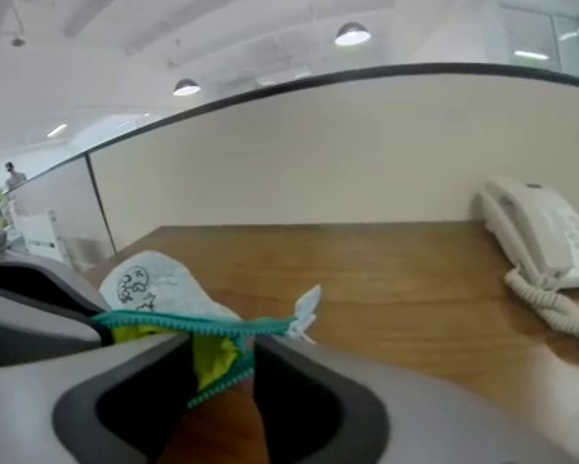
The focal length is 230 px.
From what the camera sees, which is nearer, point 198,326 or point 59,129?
point 198,326

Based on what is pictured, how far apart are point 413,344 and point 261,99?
17.08 inches

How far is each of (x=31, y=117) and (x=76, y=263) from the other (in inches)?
148.40

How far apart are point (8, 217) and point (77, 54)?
4.107m

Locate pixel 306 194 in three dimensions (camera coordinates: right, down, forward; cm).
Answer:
(3.4, -7.3, 45.7)

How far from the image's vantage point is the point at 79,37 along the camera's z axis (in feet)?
7.060

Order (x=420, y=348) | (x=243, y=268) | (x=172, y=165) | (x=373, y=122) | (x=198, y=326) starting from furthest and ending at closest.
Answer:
1. (x=172, y=165)
2. (x=373, y=122)
3. (x=243, y=268)
4. (x=420, y=348)
5. (x=198, y=326)

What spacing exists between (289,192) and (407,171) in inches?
8.70

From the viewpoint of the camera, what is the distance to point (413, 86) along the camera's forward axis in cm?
34.8

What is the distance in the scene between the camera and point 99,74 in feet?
8.889

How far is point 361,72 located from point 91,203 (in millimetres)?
871

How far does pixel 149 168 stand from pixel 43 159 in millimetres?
4653

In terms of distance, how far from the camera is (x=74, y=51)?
7.101 feet

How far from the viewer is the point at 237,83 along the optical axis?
4.515m

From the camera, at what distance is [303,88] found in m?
0.381

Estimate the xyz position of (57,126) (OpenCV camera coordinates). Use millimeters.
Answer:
(-4071, -1944, 2577)

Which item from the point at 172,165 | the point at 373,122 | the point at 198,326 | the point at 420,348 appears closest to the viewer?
the point at 198,326

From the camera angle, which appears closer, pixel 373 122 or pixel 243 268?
pixel 243 268

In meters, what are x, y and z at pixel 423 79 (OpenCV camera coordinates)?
(0.239, -0.246, 0.340)

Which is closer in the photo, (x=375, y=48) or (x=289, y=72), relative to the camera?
(x=375, y=48)

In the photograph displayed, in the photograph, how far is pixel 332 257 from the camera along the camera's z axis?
1.148ft

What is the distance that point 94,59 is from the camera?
255.0cm

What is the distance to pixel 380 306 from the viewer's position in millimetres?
247
